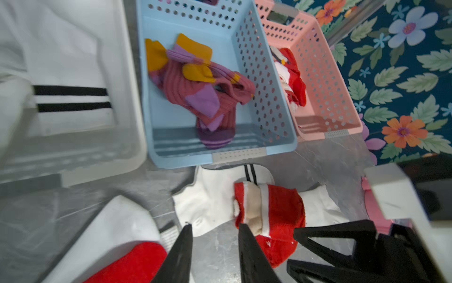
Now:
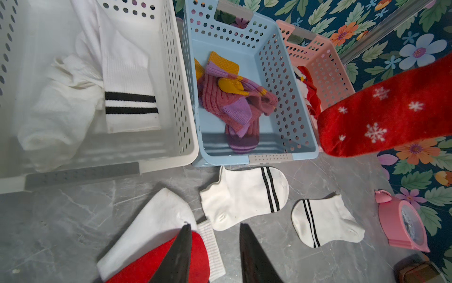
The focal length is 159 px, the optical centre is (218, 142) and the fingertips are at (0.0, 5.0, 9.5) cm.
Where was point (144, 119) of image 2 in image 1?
[92, 116]
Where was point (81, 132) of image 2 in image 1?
[4, 137]
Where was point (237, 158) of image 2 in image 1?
[198, 157]
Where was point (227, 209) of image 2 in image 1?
[204, 213]
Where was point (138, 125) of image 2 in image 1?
[84, 124]
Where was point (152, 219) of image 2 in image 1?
[104, 232]
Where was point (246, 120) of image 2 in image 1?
[213, 112]
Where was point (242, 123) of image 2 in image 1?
[208, 115]
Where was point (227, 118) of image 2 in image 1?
[197, 110]
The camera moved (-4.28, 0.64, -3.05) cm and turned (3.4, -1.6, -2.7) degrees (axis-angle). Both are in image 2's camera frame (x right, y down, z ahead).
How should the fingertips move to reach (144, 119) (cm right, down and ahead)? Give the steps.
In image 1: (92, 116)
Lens distortion: small
With the camera's turn undone = (92, 116) rotated by (-3.4, 1.6, 2.7) degrees = (101, 120)
Parallax in x = 101 - 144 = -43 px
Pixels from centre = 101 - 218 = -117 px
Depth = (focal length · move right - pixels from centre · move ahead) / parallax = (159 · (-4.28) - (-117) · (-3.05)) / (-43) = (-680.52 - 356.85) / (-43) = -1037.37 / (-43) = 24.1 cm
Right of the camera ≈ -11.3 cm
Down from the camera ≈ -3.2 cm
From the fingertips = (right, down, depth) - fingertips = (-11.3, -3.2, 24.1) - (0.0, 5.0, 9.5) = (-11.3, -8.2, 14.6) cm
Would closing now pinch that exact spot? no
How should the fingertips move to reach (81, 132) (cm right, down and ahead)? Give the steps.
In image 1: (4, 137)
Lens distortion: small
With the camera's turn undone = (4, 137) rotated by (-3.4, 1.6, 2.7) degrees = (17, 137)
Parallax in x = 17 - 81 = -64 px
Pixels from centre = 17 - 218 = -201 px
Depth = (focal length · move right - pixels from centre · move ahead) / parallax = (159 · (-4.28) - (-201) · (-3.05)) / (-64) = (-680.52 - 613.05) / (-64) = -1293.57 / (-64) = 20.2 cm
Right of the camera = (x - centre x) · depth / focal length = (81 - 218) · 20.2 / 159 = -17.4 cm
Down from the camera = (y - centre y) · depth / focal length = (132 - 142) · 20.2 / 159 = -1.3 cm
From the fingertips = (right, down, depth) - fingertips = (-17.4, -1.3, 20.2) - (0.0, 5.0, 9.5) = (-17.4, -6.3, 10.7) cm
Would closing now pinch that exact spot? no
